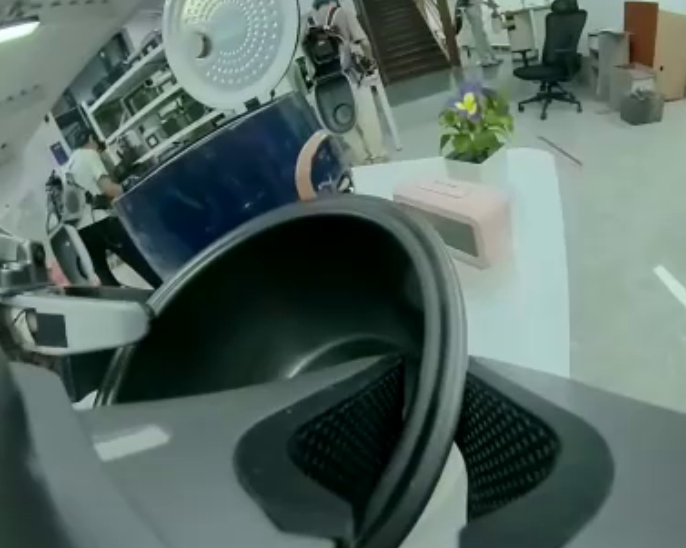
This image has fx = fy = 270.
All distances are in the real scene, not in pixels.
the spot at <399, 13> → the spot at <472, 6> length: 237.7 cm
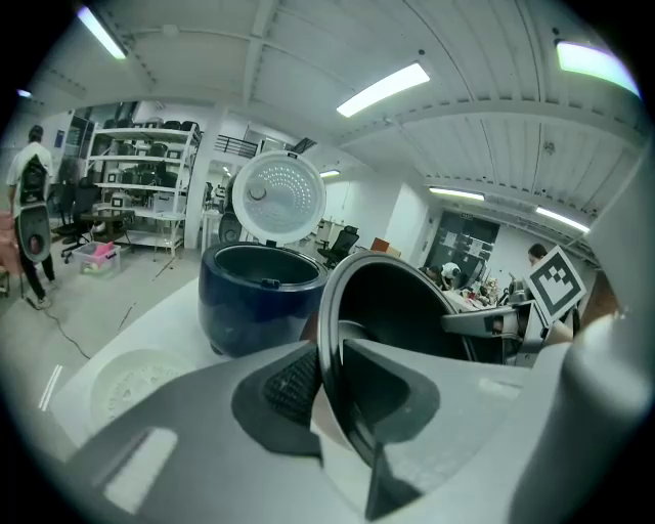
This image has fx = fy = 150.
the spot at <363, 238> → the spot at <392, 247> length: 72.5 cm
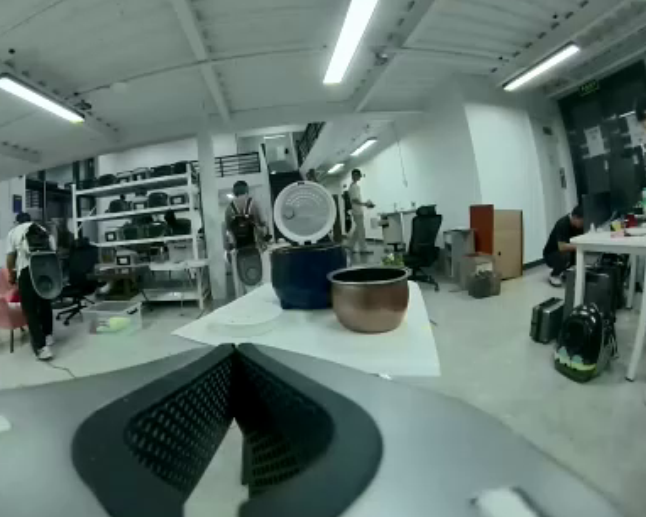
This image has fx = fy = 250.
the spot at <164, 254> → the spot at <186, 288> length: 62.8 cm
